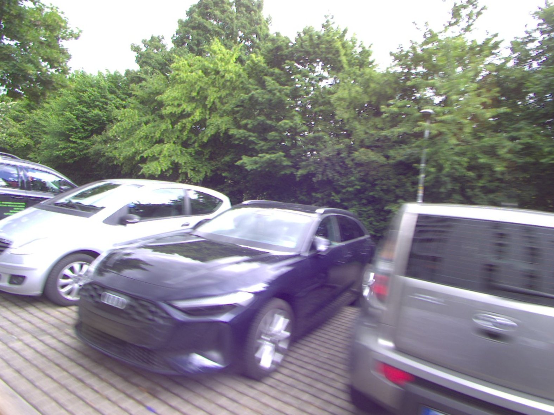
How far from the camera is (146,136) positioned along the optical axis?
46.9 ft

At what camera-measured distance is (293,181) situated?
45.7 ft

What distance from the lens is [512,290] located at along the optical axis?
2.01 m

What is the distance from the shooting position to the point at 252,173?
1262 centimetres

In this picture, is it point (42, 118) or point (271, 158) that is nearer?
point (271, 158)

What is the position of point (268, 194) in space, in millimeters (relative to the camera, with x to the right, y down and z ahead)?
(-333, -484, 14106)

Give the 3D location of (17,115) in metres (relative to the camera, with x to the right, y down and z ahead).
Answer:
(-17.11, -5.87, 24.50)

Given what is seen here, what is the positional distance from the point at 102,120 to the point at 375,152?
1563 centimetres

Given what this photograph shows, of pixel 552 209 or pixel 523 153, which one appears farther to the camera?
pixel 552 209

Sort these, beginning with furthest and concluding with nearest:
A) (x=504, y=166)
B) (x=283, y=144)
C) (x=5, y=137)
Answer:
(x=5, y=137)
(x=283, y=144)
(x=504, y=166)

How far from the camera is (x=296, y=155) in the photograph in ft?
40.4

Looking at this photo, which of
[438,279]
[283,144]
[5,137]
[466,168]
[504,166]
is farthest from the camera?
[5,137]

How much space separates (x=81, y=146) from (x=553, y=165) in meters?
20.9

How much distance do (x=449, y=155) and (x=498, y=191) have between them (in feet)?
5.38

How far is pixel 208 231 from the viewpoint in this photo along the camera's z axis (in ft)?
14.5

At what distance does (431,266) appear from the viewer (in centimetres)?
242

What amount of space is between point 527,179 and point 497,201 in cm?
179

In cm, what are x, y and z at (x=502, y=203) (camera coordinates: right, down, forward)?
(542, -10, 802)

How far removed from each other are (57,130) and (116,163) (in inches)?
211

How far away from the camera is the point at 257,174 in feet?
42.0

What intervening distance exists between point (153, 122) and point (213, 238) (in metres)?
14.7

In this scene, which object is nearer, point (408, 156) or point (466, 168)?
point (466, 168)

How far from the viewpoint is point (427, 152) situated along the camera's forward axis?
7.89 meters
